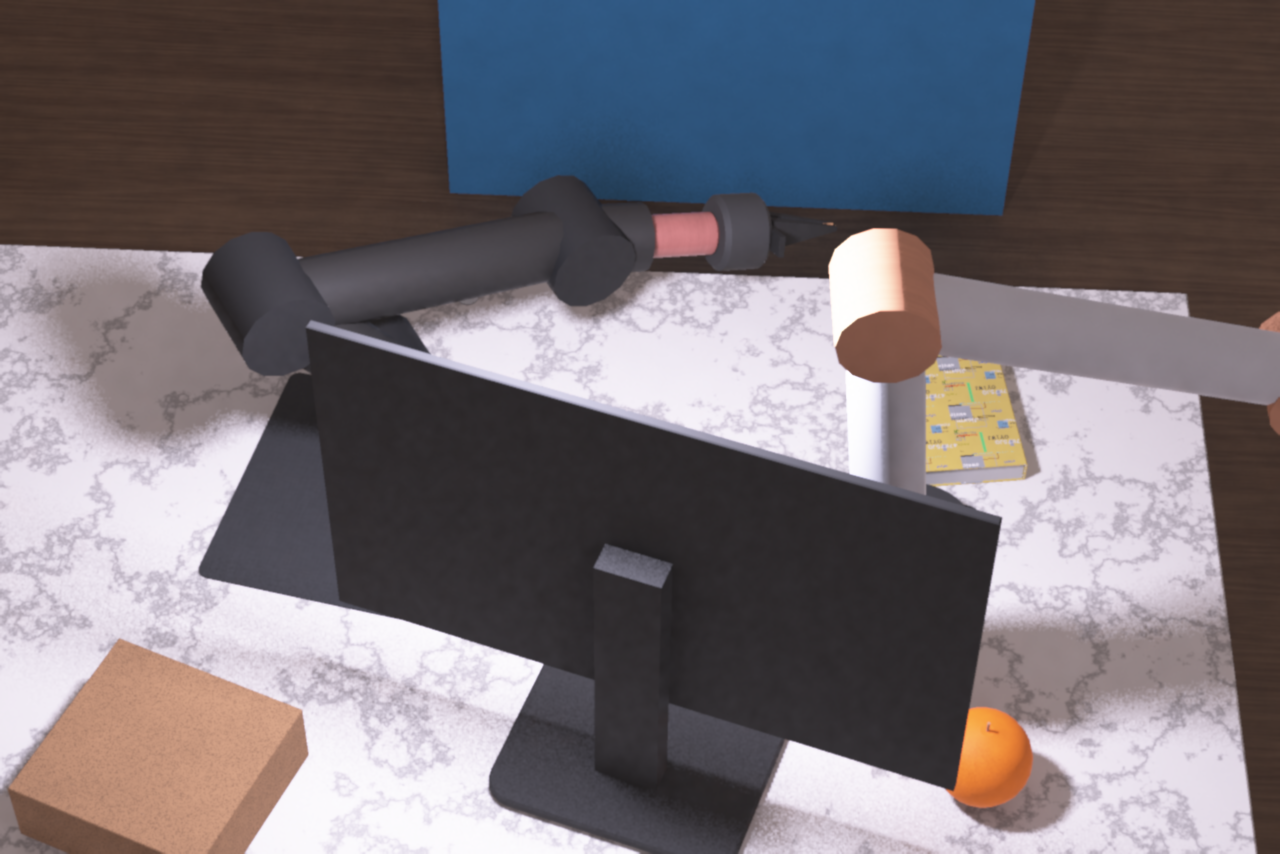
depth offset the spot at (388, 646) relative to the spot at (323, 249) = -1.3 meters
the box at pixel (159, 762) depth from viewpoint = 2.1 meters
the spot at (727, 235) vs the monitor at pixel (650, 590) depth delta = 0.5 meters
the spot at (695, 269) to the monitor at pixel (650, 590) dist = 1.6 meters
